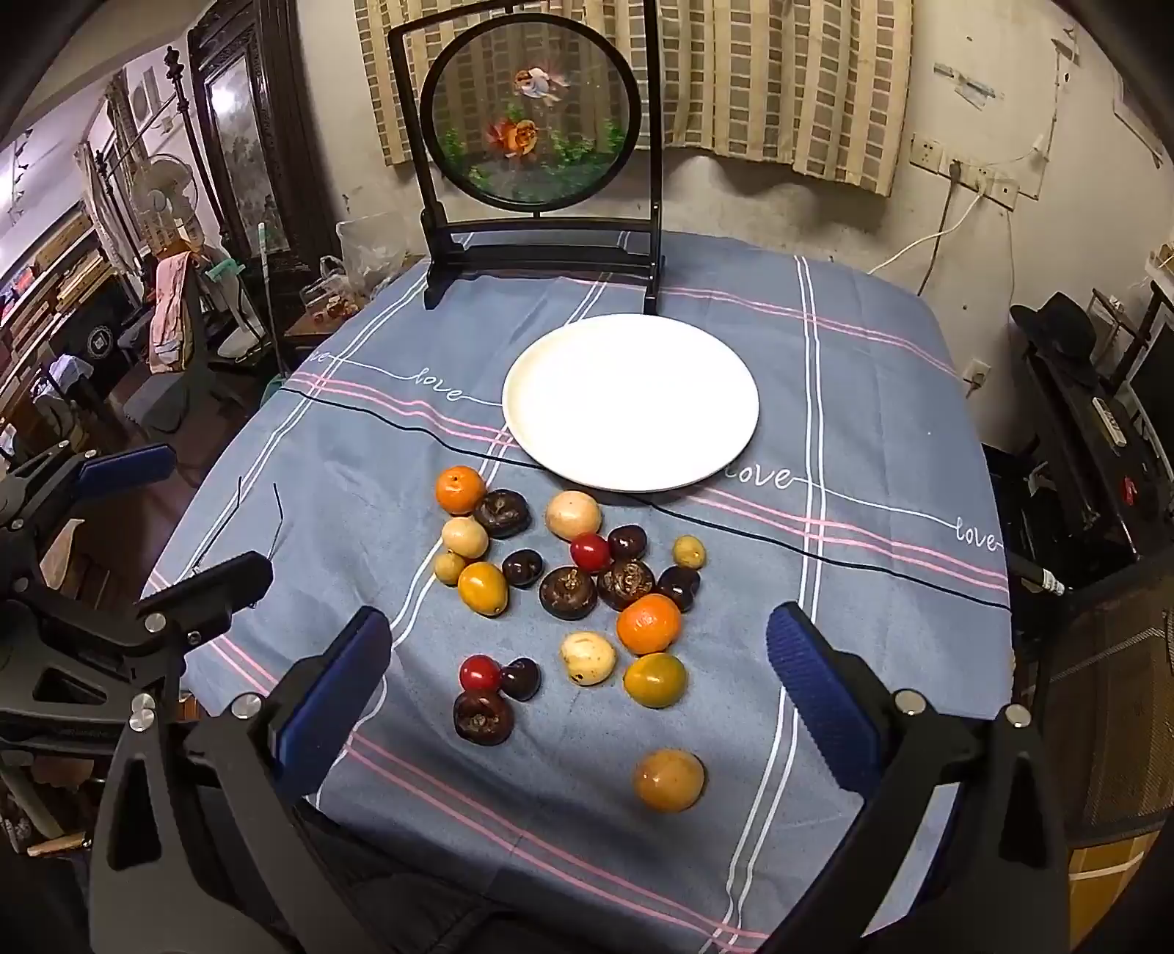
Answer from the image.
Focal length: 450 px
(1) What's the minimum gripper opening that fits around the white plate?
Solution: 25.9 cm.
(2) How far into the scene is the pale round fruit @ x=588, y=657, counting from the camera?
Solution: 29.2 cm.
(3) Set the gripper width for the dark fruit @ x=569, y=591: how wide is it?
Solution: 4.3 cm.
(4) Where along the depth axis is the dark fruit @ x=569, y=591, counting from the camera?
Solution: 33.6 cm.
